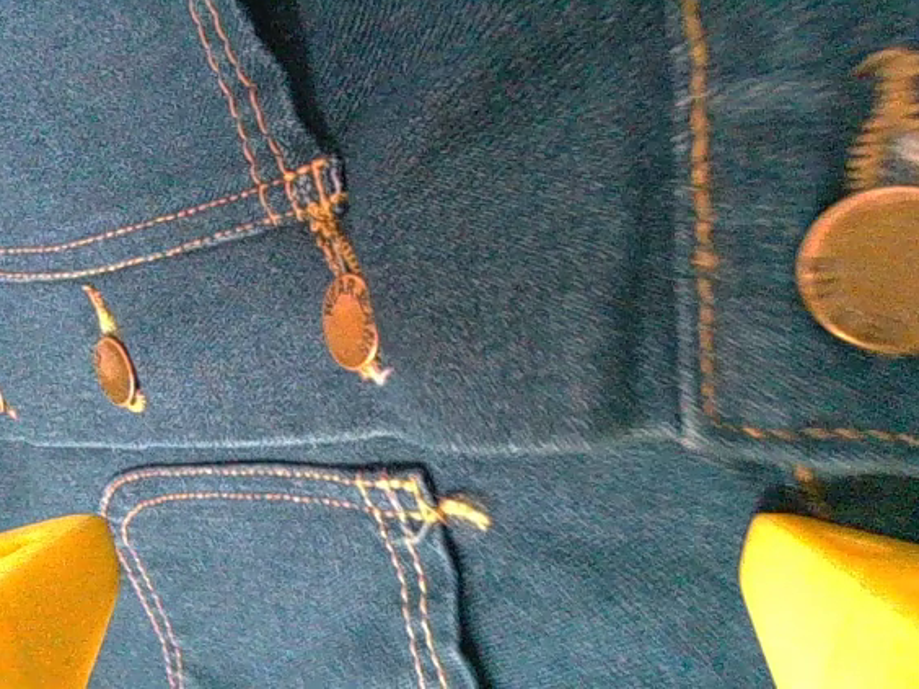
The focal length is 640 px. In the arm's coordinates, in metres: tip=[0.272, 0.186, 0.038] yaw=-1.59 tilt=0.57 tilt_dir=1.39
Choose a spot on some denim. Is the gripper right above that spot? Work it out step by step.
Denim: at (142, 85)
Where the gripper would land: (500, 467)
Error right in the picture ~ -0.072 m
Error up in the picture ~ 0.063 m
Picture right, in the arm's axes = (cos(yaw), sin(yaw)) = (cos(-1.59), sin(-1.59)) = (-0.019, -1.000)
Picture up, in the arm's axes = (-sin(yaw), cos(yaw)) = (1.000, -0.019)
Move = error right * picture right + error up * picture up = -0.072 * (-0.019, -1.000) + 0.063 * (1.000, -0.019) = (0.064, 0.071) m
Target = tip + move = (0.272, 0.186) + (0.064, 0.071) = (0.336, 0.257) m
Distance to move = sqrt(0.064**2 + 0.071**2) = 0.096 m
Lined up (within 0.02 m)? 0.096 >= 0.02, so no
